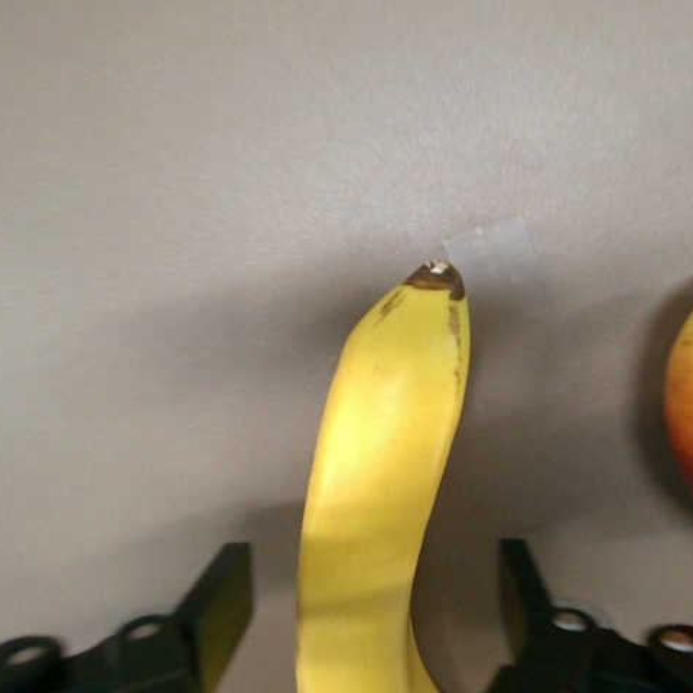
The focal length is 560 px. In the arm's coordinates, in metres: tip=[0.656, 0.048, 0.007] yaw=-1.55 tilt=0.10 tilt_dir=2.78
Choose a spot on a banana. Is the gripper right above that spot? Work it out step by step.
Banana: at (378, 506)
Going straight down, the gripper lands at: (376, 564)
Offset right in the image ≈ 0.004 m
Offset up in the image ≈ 0.029 m
Image right, in the arm's axes = (cos(yaw), sin(yaw)) = (cos(-1.55), sin(-1.55)) = (0.021, -1.000)
Image up, in the arm's axes = (-sin(yaw), cos(yaw)) = (1.000, 0.021)
Move = offset right · image right + offset up · image up = 0.004 · (0.021, -1.000) + 0.029 · (1.000, 0.021) = (0.029, -0.003) m
Target = tip + move = (0.656, 0.048) + (0.029, -0.003) = (0.685, 0.045) m
Distance to move = √(0.029² + (-0.003)²) = 0.029 m
Lined up (within 0.02 m)? 0.029 ≥ 0.02, so no
